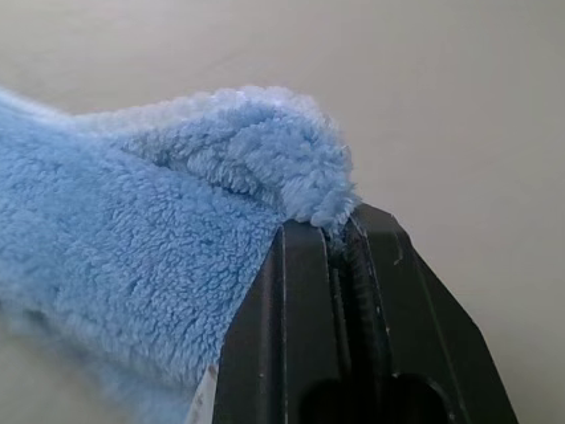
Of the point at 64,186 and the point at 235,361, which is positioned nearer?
the point at 235,361

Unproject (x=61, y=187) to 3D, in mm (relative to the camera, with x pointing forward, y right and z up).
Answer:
(118, -50, 6)

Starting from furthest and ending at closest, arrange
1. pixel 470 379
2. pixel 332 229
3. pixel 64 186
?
pixel 64 186, pixel 332 229, pixel 470 379

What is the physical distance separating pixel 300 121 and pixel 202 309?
0.039m

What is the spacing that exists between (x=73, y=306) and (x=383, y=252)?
6.7cm

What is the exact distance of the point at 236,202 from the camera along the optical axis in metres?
0.103

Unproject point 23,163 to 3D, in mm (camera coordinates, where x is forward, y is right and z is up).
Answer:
(127, -63, 12)

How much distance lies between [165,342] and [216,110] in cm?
4.6

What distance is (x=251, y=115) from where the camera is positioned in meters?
0.101

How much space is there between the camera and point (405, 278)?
0.232 ft

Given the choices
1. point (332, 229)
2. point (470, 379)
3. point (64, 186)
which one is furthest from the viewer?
point (64, 186)

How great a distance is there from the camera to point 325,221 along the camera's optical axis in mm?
85

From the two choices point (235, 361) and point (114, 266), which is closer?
point (235, 361)

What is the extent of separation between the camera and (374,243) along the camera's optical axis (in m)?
0.076

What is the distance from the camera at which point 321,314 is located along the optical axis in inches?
2.61

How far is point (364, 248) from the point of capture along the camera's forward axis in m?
0.075

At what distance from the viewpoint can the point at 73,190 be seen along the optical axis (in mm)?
116

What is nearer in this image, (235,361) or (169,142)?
(235,361)

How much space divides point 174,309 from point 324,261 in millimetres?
36

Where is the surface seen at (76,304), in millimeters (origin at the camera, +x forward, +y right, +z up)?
(107, -42, -19)

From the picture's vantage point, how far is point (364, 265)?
73 millimetres

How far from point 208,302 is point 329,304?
0.113 ft
